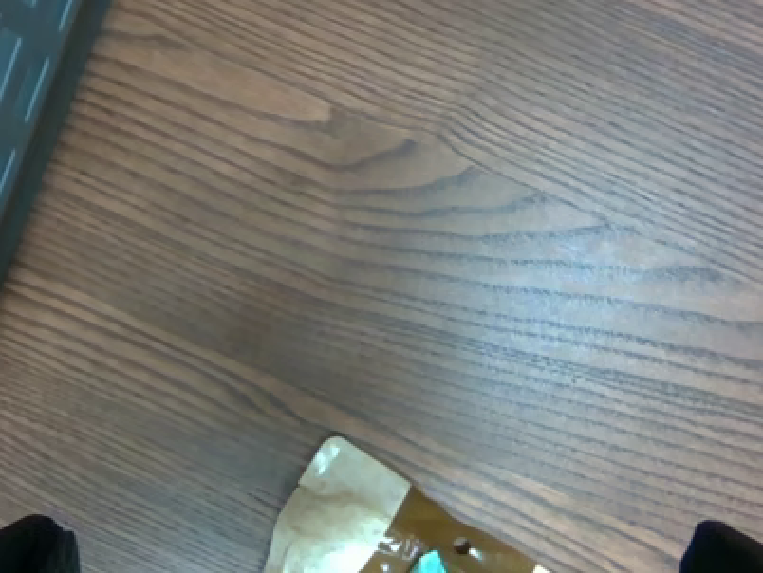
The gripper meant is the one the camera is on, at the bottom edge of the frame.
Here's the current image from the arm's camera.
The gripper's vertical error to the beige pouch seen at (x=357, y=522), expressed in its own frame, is 12 cm down.
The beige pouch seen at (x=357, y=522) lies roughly 18 cm from the fingertips.
